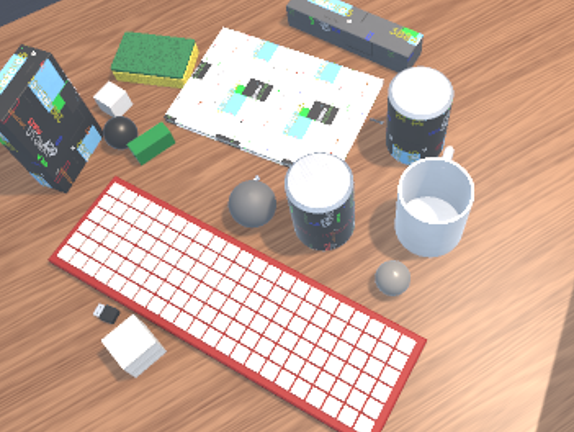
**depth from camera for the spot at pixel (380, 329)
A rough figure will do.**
69 cm.

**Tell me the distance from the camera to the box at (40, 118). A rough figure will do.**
74 cm.

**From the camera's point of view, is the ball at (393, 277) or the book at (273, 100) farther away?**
The book.

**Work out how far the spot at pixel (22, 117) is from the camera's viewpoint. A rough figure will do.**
71 cm.

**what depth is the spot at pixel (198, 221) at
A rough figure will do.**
78 cm.

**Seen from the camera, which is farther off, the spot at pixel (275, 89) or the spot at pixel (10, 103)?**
The spot at pixel (275, 89).

